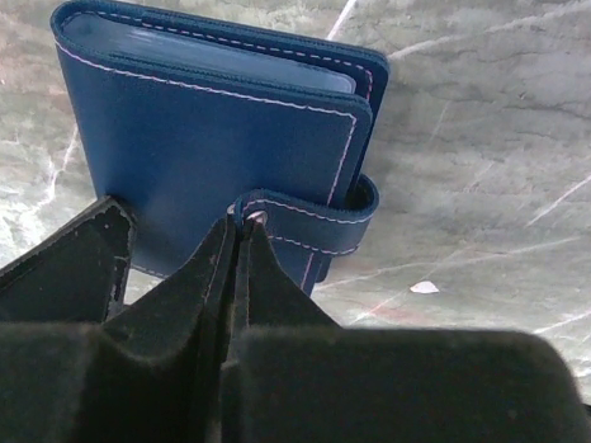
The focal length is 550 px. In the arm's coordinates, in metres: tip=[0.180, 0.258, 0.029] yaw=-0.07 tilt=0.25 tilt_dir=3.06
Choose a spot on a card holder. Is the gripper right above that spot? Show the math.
Card holder: pixel (216, 140)
Where the gripper would land: (260, 166)
Gap right in the image ≈ -0.007 m
Gap up in the image ≈ 0.027 m
Image right, in the arm's axes = (cos(yaw), sin(yaw)) = (cos(-0.07), sin(-0.07)) = (0.998, -0.070)
Image up, in the arm's axes = (-sin(yaw), cos(yaw)) = (0.070, 0.998)
Move = gap right × image right + gap up × image up = -0.007 × (0.998, -0.070) + 0.027 × (0.070, 0.998) = (-0.005, 0.027) m
New position = tip + move = (0.180, 0.258) + (-0.005, 0.027) = (0.175, 0.285) m
Length of the move = √((-0.005)² + 0.027²) = 0.027 m
Lined up (within 0.02 m)? 0.027 ≥ 0.02, so no
